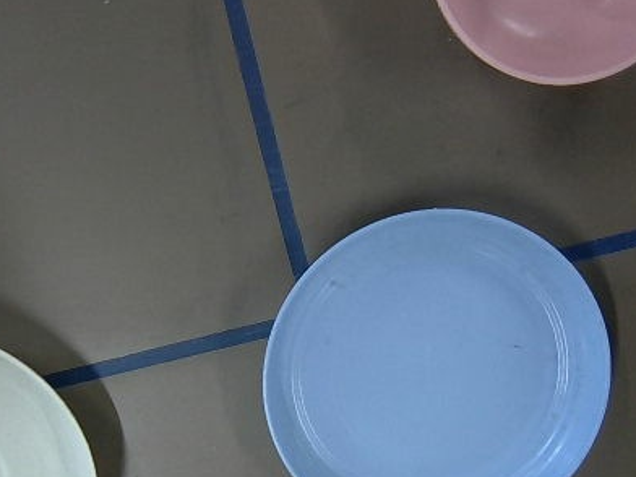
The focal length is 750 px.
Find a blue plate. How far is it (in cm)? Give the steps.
Location: (440, 359)
Endpoints: (263, 375), (609, 375)
Span in pixels = 609 − 263 = 346 px
Physical span ≈ 20.3 cm
Depth = focal length × physical span ÷ span in pixels = 750 × 20.3 ÷ 346 = 44.0 cm
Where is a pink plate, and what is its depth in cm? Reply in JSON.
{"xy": [547, 23], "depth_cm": 40.7}
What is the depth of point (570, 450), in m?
0.457
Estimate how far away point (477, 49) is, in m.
0.370
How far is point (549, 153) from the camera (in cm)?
43.3
